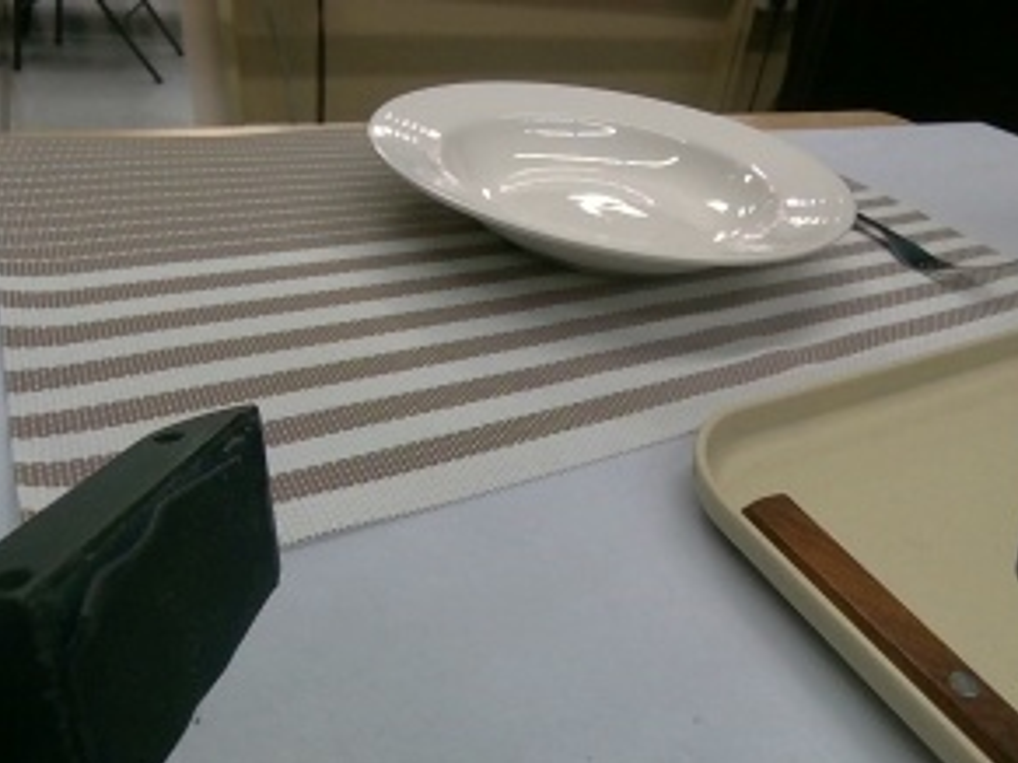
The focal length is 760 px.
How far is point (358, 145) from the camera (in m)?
0.403
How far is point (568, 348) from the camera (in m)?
0.265
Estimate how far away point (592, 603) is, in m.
0.178
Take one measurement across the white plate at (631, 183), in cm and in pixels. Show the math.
True size ≈ 19.8 cm
Edge pixels: (373, 142), (853, 222)
Size in the image = √((853 − 373)² + (222 − 142)²) = 487 px
